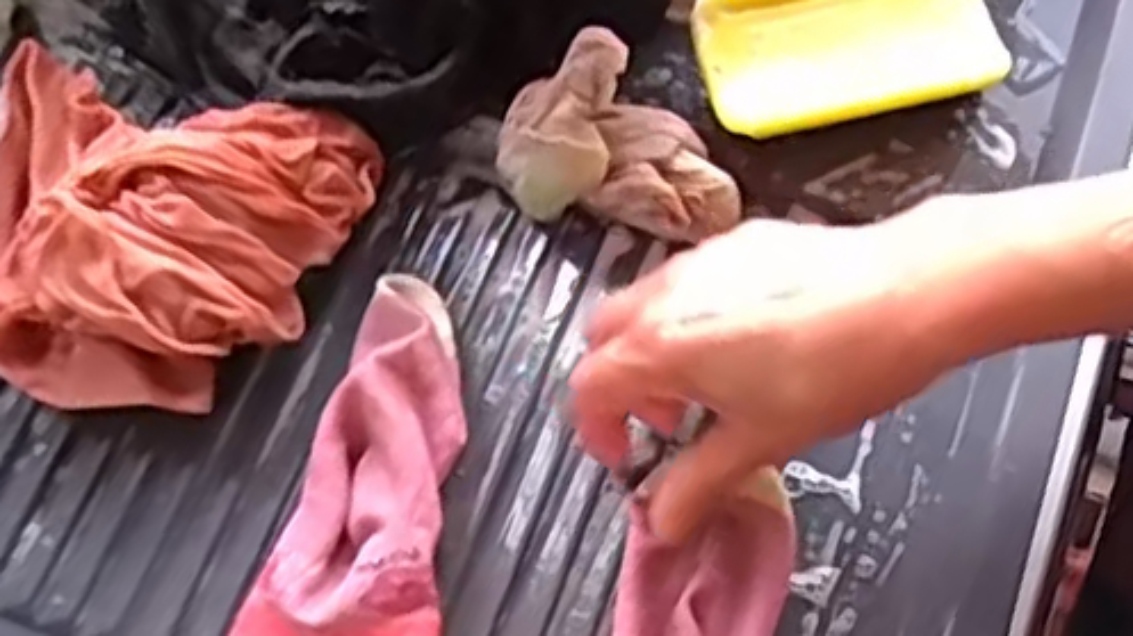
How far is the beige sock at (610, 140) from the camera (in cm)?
49.1
